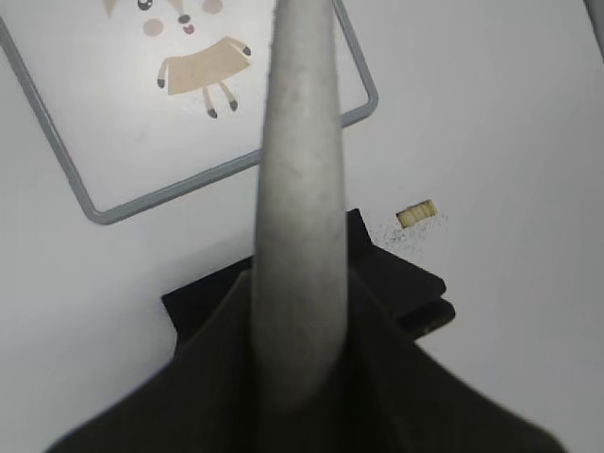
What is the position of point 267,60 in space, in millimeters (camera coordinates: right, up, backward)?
(-26, 108, -340)

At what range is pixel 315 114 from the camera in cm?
9.3

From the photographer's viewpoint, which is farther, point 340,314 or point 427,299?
point 427,299

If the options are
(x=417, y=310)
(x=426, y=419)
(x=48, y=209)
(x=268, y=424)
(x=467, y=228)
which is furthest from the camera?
(x=467, y=228)

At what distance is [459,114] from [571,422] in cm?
29.4

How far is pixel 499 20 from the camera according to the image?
1.229ft

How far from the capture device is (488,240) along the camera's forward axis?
1.270ft

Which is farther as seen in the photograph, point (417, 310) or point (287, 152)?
point (417, 310)

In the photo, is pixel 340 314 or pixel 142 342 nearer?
pixel 340 314

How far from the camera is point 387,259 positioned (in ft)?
1.09

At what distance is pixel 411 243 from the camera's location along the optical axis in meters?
0.38

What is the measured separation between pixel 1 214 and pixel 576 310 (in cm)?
46.1

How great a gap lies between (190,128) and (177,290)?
0.390 ft

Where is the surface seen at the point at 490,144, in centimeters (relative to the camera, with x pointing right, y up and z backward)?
(15.3, 5.2, -38.1)

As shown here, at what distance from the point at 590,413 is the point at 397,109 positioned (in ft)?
1.07

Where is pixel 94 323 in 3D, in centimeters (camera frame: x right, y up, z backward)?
(-15.0, -8.2, -33.5)

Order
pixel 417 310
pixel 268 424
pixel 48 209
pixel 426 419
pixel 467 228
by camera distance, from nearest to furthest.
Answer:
pixel 426 419
pixel 268 424
pixel 417 310
pixel 48 209
pixel 467 228

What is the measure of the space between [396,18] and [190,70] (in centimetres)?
16.2

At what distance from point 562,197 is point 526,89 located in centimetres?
9.8

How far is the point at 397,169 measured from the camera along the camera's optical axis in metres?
0.37

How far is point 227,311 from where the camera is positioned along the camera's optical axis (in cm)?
9.7

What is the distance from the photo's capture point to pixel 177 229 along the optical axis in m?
0.34

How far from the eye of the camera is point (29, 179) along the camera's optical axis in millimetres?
319
